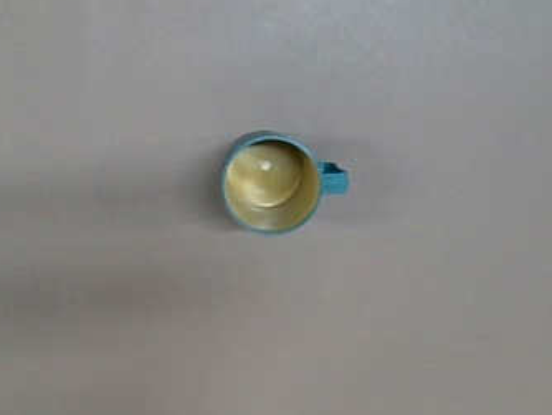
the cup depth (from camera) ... 60.7 cm.
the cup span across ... 9.8 cm.
